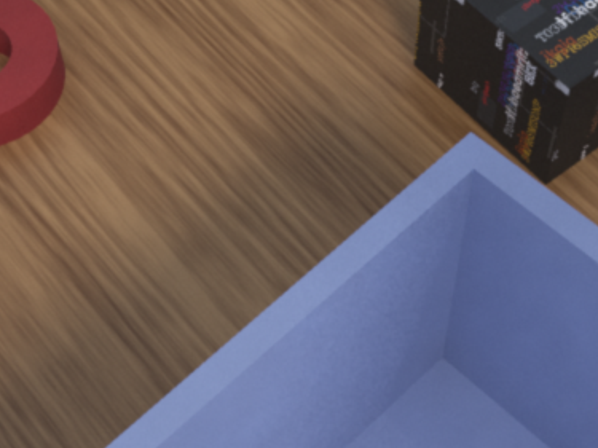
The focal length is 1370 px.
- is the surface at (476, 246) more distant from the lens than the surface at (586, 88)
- Nope
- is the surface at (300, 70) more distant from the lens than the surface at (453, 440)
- Yep
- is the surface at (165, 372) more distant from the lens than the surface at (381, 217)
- Yep
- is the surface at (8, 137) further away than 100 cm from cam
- Nope
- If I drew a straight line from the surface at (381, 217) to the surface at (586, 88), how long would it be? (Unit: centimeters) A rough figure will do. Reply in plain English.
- Close to 14 cm.
